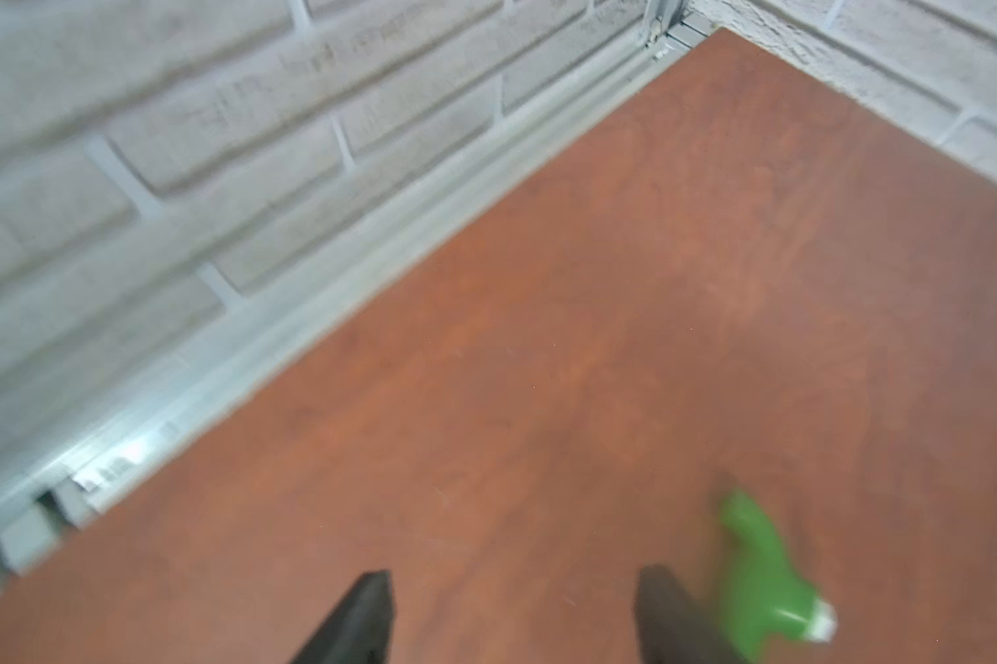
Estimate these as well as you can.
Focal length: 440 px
Side offset from my fingertips to the green plastic tap fitting? No need to be exact.

Right by 12 cm

Homework: given the wrist camera view, must the robot's hand move up or down to point directly at the green plastic tap fitting?

Down

What's the remaining forward stroke to the green plastic tap fitting? No need to be exact.

7 cm

